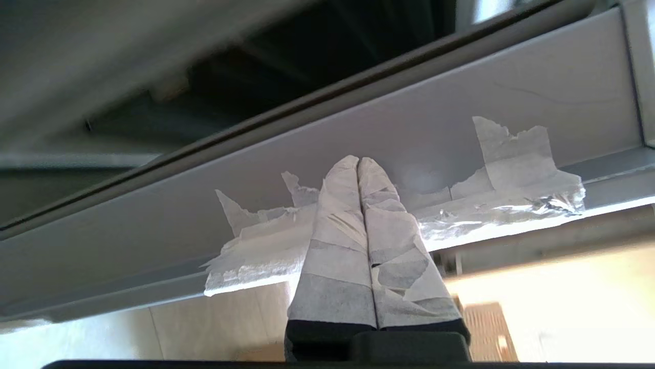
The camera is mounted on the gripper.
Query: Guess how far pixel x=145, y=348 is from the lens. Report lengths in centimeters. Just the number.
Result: 111.5
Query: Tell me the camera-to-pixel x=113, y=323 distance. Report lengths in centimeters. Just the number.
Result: 106.0
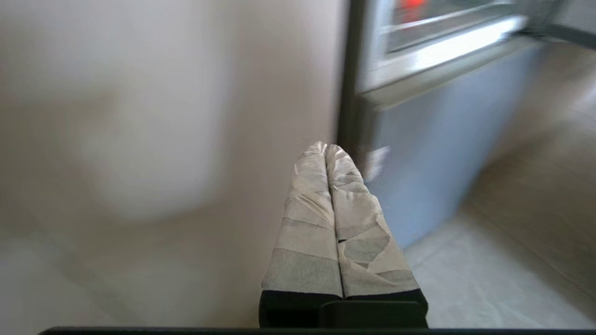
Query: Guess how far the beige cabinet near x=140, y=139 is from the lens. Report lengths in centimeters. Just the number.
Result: 40.7
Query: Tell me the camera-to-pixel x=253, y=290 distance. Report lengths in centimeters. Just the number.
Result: 86.5
